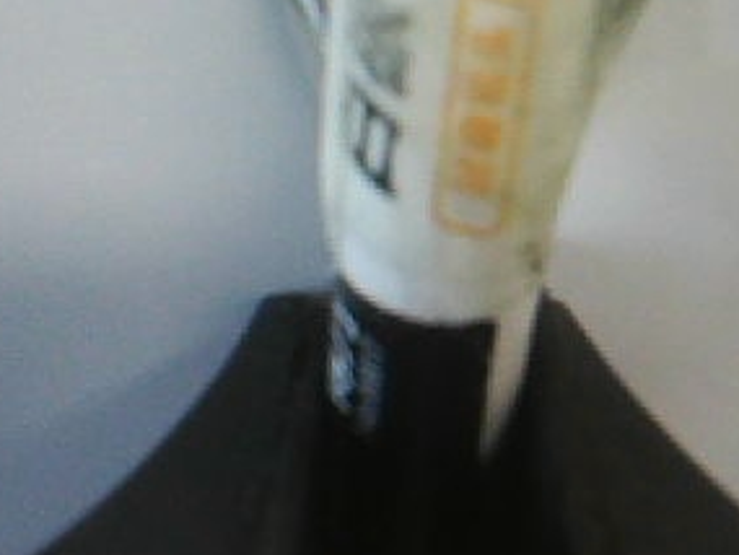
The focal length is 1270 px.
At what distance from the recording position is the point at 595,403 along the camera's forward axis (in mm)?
97

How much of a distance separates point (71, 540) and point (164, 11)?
4.3cm

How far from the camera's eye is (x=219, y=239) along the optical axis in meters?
0.118

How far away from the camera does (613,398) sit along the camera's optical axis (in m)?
0.098

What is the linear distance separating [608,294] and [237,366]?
1.42 inches

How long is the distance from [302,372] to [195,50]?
0.091 ft

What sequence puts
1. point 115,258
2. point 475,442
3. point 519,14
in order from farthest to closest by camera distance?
point 115,258, point 475,442, point 519,14

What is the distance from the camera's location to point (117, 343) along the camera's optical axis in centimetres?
12.6

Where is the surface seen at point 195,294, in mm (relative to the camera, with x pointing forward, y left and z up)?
(122, 16, -1)

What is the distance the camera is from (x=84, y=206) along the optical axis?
0.380 ft

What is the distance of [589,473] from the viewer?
3.43 inches

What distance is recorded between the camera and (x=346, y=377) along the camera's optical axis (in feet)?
0.328

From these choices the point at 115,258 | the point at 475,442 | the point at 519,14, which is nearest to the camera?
the point at 519,14

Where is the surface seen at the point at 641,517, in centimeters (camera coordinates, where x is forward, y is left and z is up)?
(8.2, -1.7, -1.5)

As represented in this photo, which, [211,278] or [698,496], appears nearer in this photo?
[698,496]

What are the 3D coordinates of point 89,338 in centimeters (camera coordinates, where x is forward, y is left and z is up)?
(12.6, 2.7, -0.6)

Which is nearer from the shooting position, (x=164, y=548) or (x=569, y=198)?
(x=164, y=548)

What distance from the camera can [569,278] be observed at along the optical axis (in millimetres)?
118

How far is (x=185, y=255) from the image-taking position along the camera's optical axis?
0.391 ft

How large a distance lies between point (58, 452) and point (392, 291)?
61 millimetres

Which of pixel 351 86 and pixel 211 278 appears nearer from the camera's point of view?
pixel 351 86
